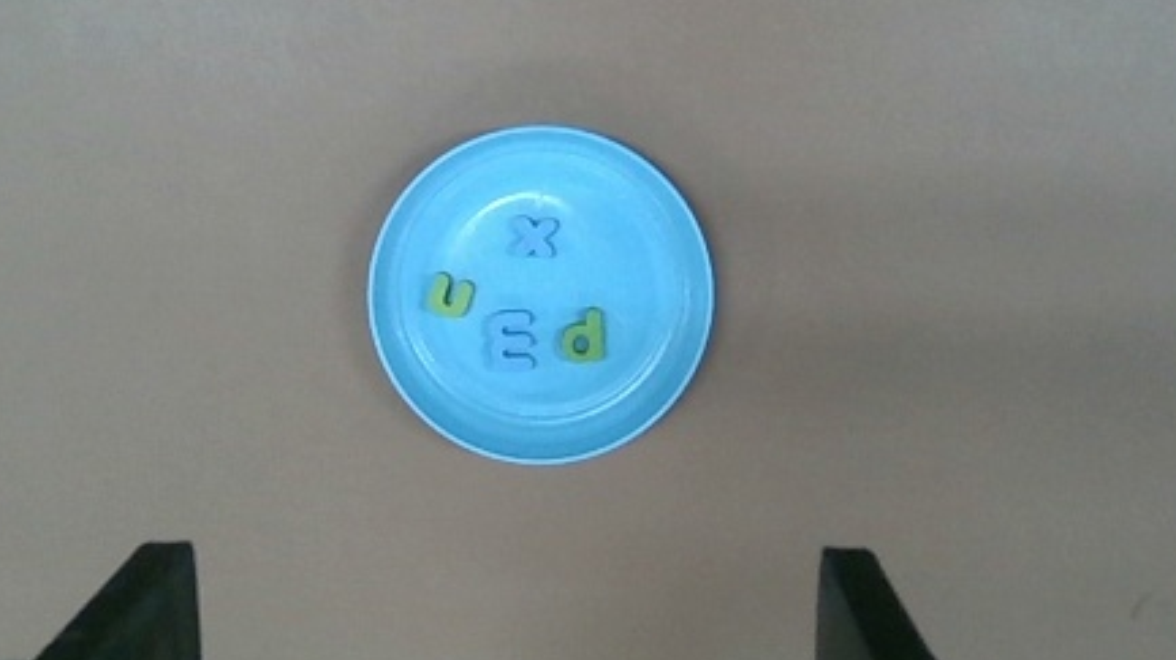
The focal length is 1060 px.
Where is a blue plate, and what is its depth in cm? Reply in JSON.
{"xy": [544, 291], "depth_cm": 63.0}
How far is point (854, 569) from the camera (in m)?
0.14
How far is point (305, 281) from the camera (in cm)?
63.0
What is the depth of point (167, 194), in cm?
62.2
